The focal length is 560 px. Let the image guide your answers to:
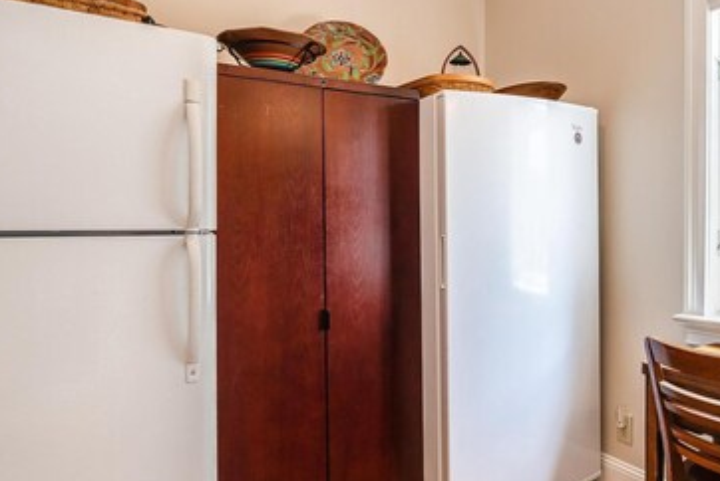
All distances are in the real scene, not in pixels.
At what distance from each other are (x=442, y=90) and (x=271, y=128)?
2.06 feet

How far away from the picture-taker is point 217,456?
1.86 m

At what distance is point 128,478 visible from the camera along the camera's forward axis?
1635 mm

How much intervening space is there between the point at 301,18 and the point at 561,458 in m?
2.22

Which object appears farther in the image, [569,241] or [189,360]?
[569,241]

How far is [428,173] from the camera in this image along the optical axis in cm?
203

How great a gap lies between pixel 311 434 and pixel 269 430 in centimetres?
15

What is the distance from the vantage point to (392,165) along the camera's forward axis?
7.01ft

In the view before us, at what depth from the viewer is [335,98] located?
2.03m

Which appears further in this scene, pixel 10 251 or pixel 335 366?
pixel 335 366

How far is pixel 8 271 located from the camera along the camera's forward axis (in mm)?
1516

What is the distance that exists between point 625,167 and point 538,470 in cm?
128

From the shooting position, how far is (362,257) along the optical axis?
6.92 feet

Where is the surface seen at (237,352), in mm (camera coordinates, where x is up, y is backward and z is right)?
(-359, -1906, -373)

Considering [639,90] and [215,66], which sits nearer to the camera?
[215,66]

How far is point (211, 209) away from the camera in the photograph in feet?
5.69

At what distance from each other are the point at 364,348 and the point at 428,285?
33 cm

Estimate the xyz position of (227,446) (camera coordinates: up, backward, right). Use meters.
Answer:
(-0.65, -1.90, -0.40)

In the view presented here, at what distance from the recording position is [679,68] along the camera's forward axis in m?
1.96

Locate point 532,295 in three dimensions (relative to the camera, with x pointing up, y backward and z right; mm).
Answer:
(-213, -2097, 675)

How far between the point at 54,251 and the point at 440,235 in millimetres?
1125
